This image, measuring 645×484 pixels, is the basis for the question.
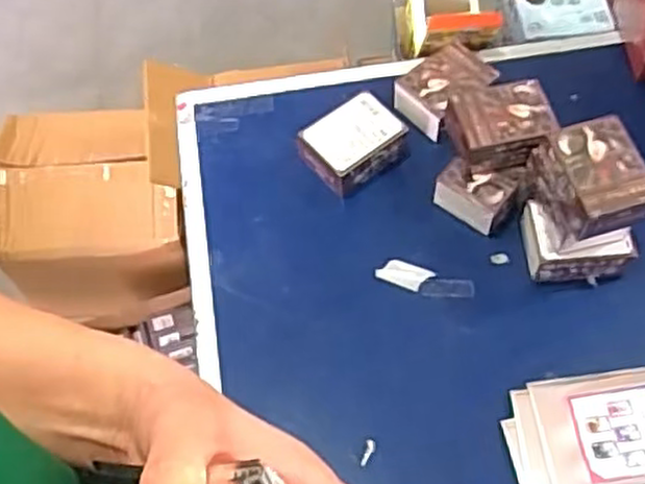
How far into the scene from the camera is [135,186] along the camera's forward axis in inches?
55.41

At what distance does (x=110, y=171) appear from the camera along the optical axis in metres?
1.417

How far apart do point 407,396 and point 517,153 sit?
0.266 meters

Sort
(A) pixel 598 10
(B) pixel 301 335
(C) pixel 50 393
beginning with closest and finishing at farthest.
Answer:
1. (C) pixel 50 393
2. (B) pixel 301 335
3. (A) pixel 598 10

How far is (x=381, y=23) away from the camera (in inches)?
79.66

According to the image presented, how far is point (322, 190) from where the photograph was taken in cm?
82.0

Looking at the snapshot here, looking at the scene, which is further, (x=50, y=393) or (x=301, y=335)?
(x=301, y=335)

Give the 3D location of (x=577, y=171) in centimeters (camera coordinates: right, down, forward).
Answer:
(22.8, -6.3, 66.9)

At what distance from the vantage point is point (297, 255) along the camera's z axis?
2.577 feet

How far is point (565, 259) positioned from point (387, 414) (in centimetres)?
23.0

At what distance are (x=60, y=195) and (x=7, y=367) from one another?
3.694ft

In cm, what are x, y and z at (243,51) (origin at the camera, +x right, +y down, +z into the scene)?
(-20.5, -49.4, 199.8)

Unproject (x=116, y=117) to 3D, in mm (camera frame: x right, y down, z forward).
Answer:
(-388, -235, 1461)

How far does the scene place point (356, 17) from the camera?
6.680 ft

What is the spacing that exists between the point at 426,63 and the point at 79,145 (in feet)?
2.632

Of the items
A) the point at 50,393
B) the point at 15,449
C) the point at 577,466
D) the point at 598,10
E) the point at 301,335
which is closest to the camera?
the point at 15,449

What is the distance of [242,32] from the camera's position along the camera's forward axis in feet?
6.632

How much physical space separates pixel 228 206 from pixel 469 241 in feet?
0.848

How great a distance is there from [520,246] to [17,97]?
169.1 cm

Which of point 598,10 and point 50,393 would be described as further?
point 598,10

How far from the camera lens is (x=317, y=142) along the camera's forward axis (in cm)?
80.2

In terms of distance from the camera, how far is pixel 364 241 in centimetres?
79.2

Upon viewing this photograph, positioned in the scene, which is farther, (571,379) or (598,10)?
(598,10)
